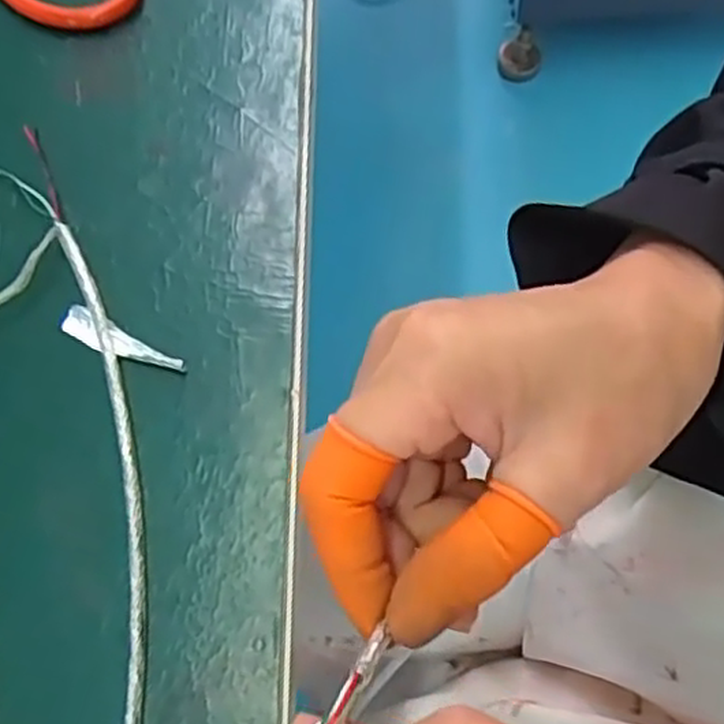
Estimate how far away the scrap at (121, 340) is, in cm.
28.1
